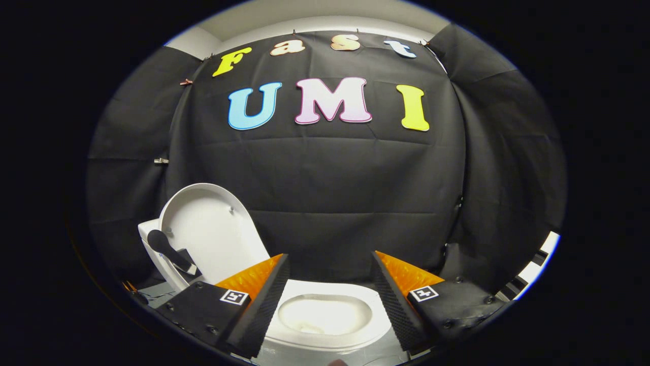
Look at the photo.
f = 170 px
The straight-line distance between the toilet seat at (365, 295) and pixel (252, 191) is 68.1 cm.
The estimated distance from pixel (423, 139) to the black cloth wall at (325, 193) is 56.8 cm.
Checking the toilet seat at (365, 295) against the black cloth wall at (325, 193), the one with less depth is the toilet seat.
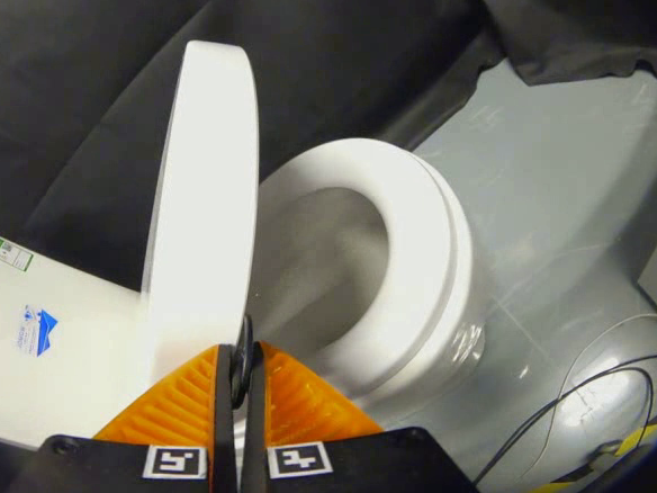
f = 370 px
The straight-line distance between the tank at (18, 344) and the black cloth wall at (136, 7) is 63.9 cm.
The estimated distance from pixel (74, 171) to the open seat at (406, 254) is 66.0 cm.
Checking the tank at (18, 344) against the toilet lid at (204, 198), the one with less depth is the toilet lid.
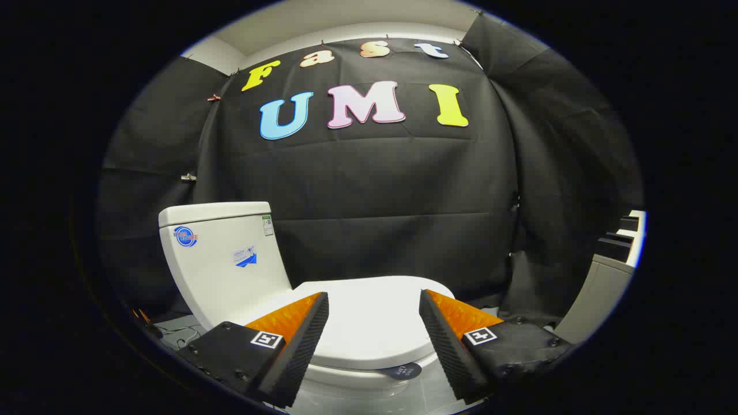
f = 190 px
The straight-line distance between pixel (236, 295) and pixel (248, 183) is 69.2 cm.
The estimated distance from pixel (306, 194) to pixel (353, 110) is 49.9 cm.
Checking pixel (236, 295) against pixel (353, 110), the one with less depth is pixel (236, 295).
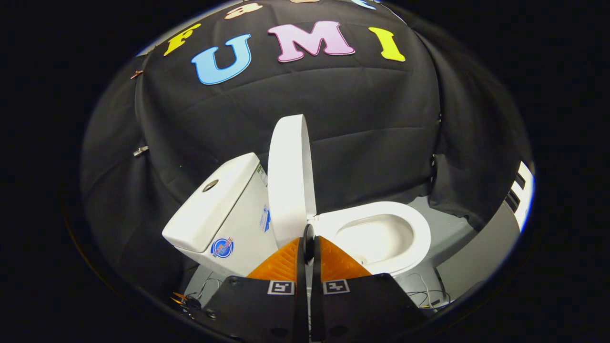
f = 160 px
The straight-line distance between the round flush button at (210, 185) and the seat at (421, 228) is 60.6 cm.
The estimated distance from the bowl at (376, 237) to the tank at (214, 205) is 53.1 cm.
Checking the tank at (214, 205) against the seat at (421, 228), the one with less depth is the tank.
